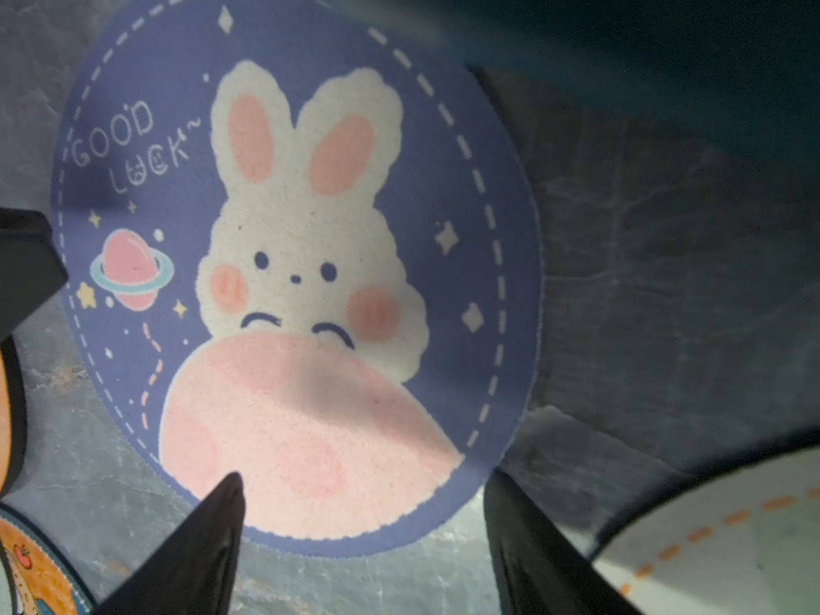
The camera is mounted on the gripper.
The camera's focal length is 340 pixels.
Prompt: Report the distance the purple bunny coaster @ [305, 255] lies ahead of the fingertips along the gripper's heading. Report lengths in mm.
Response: 31 mm or so.

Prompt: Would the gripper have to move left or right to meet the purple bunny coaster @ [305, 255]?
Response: Left, as far as I can tell.

